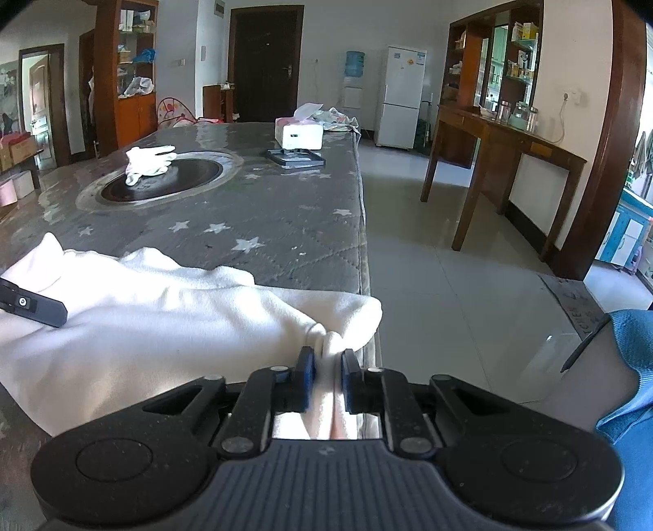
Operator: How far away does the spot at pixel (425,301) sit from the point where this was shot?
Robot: 1.3 meters
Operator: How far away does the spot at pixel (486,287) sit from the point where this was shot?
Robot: 1.4 meters
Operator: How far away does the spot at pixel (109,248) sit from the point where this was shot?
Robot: 0.3 meters
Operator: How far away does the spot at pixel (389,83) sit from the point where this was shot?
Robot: 3.2 meters
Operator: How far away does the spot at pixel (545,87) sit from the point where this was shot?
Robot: 1.4 meters
